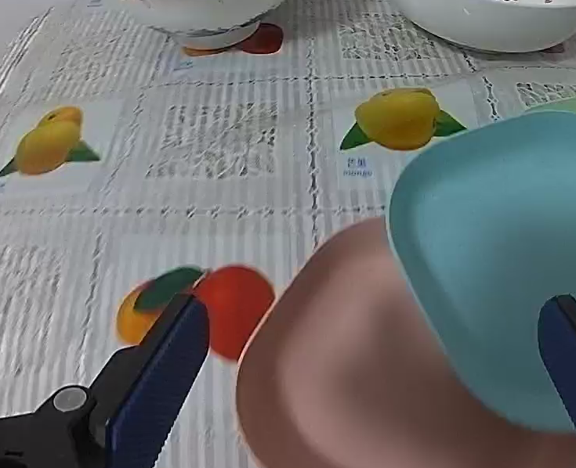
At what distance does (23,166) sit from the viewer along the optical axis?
11.96 inches

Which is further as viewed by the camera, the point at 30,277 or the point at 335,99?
the point at 335,99

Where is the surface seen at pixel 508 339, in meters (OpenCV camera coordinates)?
(0.089, 0.046, 0.181)

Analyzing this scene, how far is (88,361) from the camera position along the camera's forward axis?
0.225 meters

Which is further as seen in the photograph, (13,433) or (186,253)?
(186,253)

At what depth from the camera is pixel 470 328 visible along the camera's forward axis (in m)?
0.185

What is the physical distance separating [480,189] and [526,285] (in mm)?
50

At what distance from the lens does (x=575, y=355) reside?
0.269 ft

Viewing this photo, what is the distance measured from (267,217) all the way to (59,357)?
0.454 ft

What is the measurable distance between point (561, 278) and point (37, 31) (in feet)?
1.612

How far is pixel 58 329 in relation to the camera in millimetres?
235

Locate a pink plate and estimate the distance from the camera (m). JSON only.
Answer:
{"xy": [382, 412], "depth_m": 0.198}

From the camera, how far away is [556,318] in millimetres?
92

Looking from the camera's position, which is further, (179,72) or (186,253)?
(179,72)

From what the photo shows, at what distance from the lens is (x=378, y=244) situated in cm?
22.4

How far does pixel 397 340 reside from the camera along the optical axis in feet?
0.693

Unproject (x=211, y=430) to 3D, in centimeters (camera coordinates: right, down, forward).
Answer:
(-3.7, 8.9, 20.4)

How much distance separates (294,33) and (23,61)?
0.256 meters
